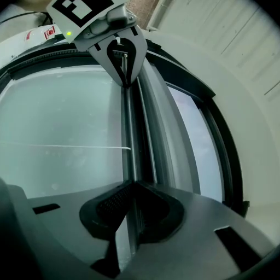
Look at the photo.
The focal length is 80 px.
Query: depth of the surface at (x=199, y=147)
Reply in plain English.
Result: The distance from the camera to the surface at (x=199, y=147) is 36.9cm.
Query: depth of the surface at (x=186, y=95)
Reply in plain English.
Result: The distance from the camera to the surface at (x=186, y=95) is 52.6cm.
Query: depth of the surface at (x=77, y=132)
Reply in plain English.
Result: The distance from the camera to the surface at (x=77, y=132) is 16.3cm.
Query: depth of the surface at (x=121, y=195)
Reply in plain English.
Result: The distance from the camera to the surface at (x=121, y=195) is 7.6cm.
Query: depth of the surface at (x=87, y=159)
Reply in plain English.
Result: The distance from the camera to the surface at (x=87, y=159) is 15.3cm.
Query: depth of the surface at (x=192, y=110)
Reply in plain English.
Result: The distance from the camera to the surface at (x=192, y=110) is 47.4cm.
